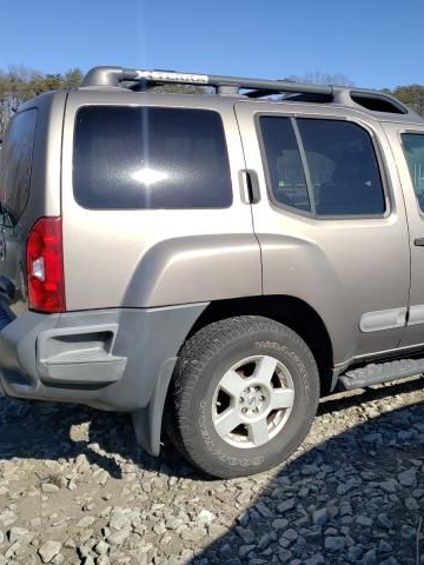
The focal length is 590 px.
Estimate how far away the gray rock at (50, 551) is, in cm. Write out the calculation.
Endpoints: (41, 560), (61, 542)
Actual size: about 11.8 cm
Size in pixels = sqrt((61 - 41)^2 + (560 - 542)^2) = 27 px
Distance from the camera = focal length * actual size / size in pixels = 590 * 11.8 / 27 = 257.9 cm
